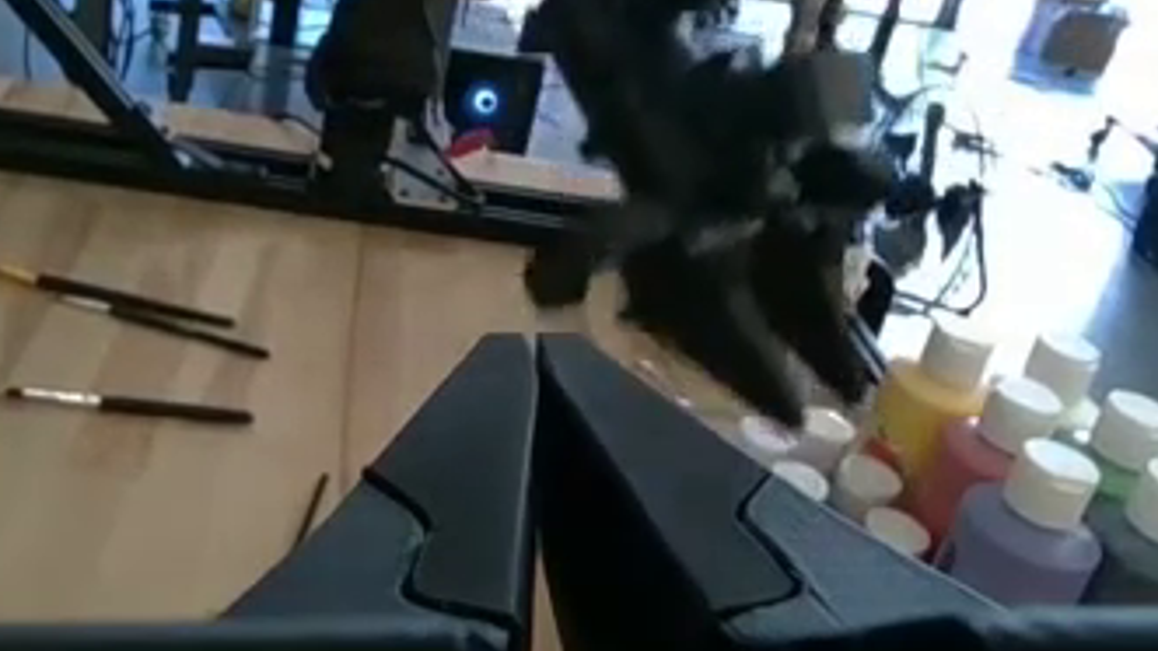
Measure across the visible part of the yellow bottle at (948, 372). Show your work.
Real size ≈ 6.4 cm
Opposite edges: (885, 440), (983, 336)
Size in the image = √((983 - 885)² + (440 - 336)²) = 143 px
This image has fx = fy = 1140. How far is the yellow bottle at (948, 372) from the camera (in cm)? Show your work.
Depth = focal length · real size / size in the image = 1140 · 6.4 / 143 = 51.0 cm
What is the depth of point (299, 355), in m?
0.694
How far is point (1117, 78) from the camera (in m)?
4.457
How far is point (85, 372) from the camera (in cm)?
63.9
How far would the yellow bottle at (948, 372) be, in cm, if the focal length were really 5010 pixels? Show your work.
Depth = focal length · real size / size in the image = 5010 · 6.4 / 143 = 224.2 cm
